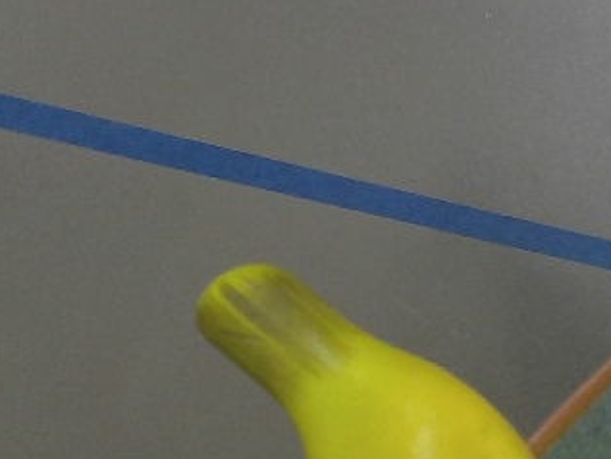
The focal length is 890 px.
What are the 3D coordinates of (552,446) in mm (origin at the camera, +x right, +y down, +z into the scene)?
(58, 51, 209)

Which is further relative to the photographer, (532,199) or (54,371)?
(532,199)

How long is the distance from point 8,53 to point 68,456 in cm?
11.4

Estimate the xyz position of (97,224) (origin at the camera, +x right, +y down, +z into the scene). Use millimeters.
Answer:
(-58, -2, 259)

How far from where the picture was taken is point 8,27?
26.8cm

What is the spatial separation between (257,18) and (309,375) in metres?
0.16

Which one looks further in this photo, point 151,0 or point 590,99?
point 590,99

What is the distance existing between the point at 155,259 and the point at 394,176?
77mm

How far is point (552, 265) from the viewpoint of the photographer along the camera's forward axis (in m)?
0.28

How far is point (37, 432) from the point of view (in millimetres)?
244

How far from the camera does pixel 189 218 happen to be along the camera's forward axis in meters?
0.27

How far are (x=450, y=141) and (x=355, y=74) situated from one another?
3.8 centimetres

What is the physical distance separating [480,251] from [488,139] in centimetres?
3.8

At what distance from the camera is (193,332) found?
25.7 cm

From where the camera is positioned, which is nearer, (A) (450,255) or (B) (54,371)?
(B) (54,371)

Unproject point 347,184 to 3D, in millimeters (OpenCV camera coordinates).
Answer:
(13, -14, 277)

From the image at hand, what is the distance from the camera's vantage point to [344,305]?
0.27 m

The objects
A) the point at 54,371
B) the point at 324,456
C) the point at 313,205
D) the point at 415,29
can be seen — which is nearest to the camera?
the point at 324,456

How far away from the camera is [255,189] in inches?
10.66

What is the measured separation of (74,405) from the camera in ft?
0.81

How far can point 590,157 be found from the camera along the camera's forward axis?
296 mm

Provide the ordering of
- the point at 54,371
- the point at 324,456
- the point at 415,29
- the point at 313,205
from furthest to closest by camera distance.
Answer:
the point at 415,29, the point at 313,205, the point at 54,371, the point at 324,456

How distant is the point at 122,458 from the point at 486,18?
0.594 ft
